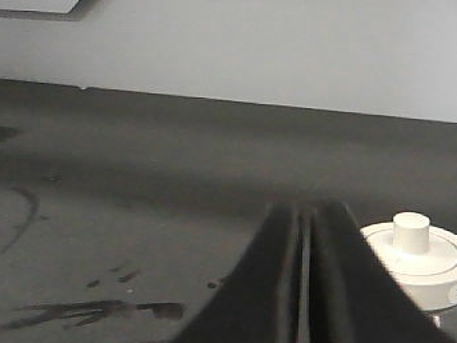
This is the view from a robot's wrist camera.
how far sideways is the cream-white knobbed lid seen at (429, 260) from the tool tip
[meters] Reply in plain English.
In the left-right direction, the cream-white knobbed lid seen at (429, 260) is displaced from the claw by 0.075 m to the right.
Does pointing the jaws straight at the cream-white knobbed lid seen at (429, 260) require an upward or a downward shift in the gripper camera image? Reply in plain English.
In the camera picture, the vertical way to aim at the cream-white knobbed lid seen at (429, 260) is down.
How far should the end effector advance along its axis to be level with the cream-white knobbed lid seen at (429, 260)? [meters] Reply in plain English.
Along the tool axis, the cream-white knobbed lid seen at (429, 260) sits beyond the tool tip by 0.226 m.
